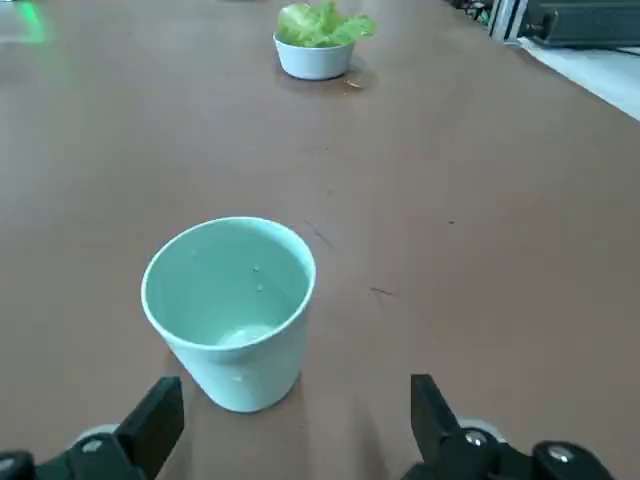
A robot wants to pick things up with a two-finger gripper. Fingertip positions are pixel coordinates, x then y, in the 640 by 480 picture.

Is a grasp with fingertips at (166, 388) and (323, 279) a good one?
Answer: Yes

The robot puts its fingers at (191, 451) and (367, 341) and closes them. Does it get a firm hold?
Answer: No

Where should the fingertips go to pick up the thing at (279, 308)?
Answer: [[142, 336], [326, 289]]

